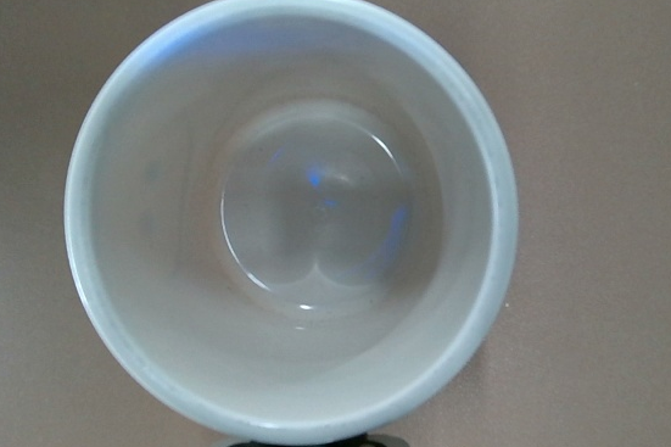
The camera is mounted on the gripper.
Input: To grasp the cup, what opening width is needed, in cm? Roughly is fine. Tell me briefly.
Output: Around 10 centimeters across.
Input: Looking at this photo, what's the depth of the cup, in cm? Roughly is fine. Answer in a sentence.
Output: It's roughly 18 centimeters from the lens.
